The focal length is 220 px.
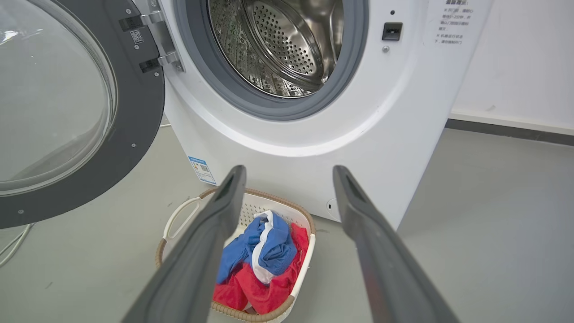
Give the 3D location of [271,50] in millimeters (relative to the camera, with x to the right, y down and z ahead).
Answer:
(-46, -373, 763)

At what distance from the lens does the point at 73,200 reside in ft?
1.423

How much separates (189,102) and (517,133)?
1134 mm

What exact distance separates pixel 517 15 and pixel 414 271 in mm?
959

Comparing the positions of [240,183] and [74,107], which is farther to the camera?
[74,107]

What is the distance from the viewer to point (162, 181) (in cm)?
82.3

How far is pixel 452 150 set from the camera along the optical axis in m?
0.797

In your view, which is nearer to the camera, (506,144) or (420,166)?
(420,166)

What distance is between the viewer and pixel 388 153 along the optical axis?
388 millimetres

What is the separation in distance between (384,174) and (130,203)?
805mm

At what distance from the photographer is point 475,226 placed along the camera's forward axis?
57.5 cm

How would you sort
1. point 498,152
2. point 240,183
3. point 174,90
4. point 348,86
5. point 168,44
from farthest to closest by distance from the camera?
point 498,152 → point 174,90 → point 168,44 → point 348,86 → point 240,183

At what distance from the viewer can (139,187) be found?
2.676 ft

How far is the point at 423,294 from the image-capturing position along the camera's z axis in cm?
5.5

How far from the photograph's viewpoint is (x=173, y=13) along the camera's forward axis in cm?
40.0

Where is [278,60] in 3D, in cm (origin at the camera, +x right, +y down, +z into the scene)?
(-2.2, -34.2, 77.1)

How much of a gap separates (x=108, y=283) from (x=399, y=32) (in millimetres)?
818

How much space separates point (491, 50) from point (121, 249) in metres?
1.286

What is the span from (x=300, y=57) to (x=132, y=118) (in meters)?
0.532

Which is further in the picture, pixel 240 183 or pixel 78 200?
pixel 78 200

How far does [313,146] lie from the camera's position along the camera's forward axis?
464mm

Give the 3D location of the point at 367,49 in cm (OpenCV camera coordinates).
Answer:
(11.9, -15.7, 31.3)

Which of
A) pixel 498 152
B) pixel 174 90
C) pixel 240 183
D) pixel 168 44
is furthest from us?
pixel 498 152
